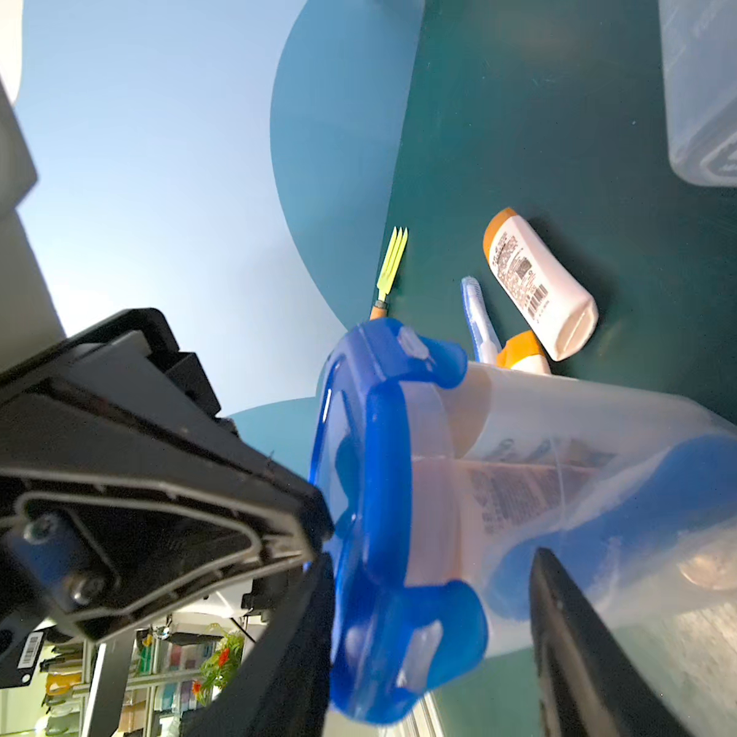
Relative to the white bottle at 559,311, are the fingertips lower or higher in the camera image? lower
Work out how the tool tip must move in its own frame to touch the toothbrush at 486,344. right: 1.7 in, then down: 1.9 in, then forward: 8.5 in
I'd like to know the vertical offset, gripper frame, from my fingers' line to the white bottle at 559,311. up: 0.2 in
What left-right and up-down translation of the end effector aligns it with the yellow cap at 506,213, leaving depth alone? right: 2.2 in, then up: 1.4 in
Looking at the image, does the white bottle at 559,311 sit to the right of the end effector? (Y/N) Y
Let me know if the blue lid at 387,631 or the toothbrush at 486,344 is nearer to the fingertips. the blue lid
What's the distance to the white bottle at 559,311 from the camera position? ~8.7 in
